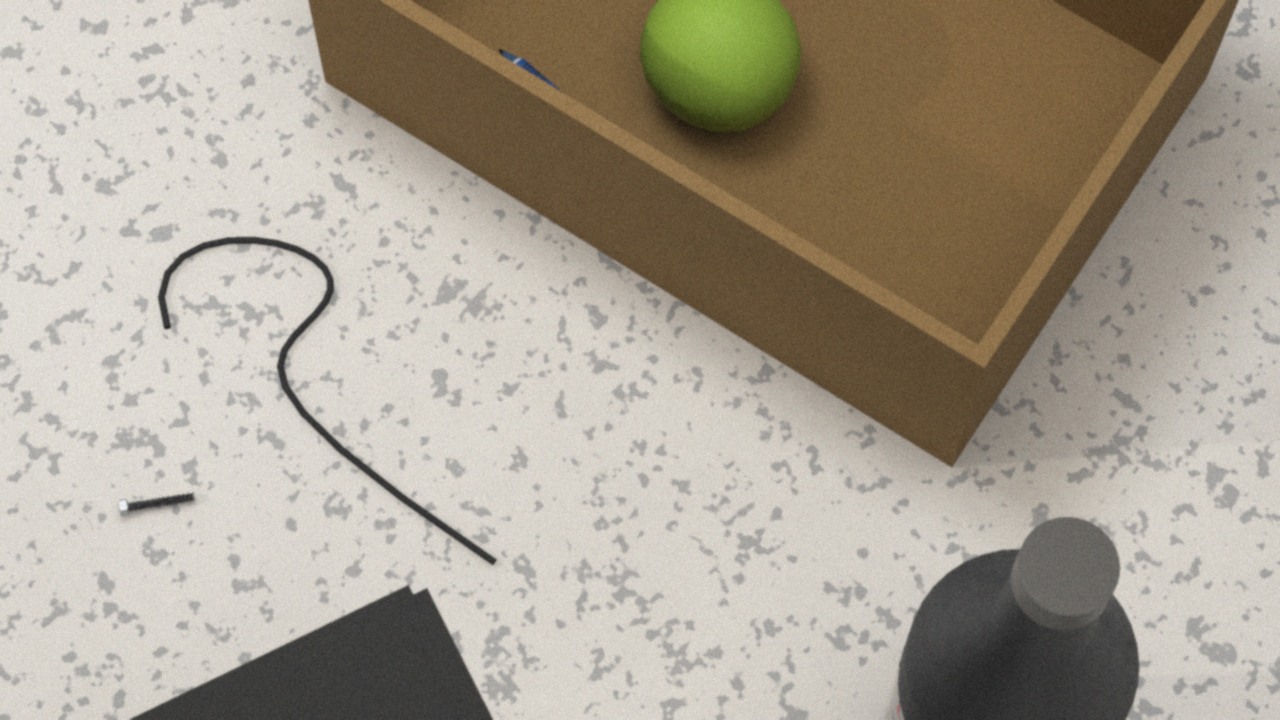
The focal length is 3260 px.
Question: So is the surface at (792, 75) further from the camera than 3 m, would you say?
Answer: Nope

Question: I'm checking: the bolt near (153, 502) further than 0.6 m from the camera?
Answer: Yep

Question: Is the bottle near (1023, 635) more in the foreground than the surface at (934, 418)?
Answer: Yep

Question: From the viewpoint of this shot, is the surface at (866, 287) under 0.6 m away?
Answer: Nope

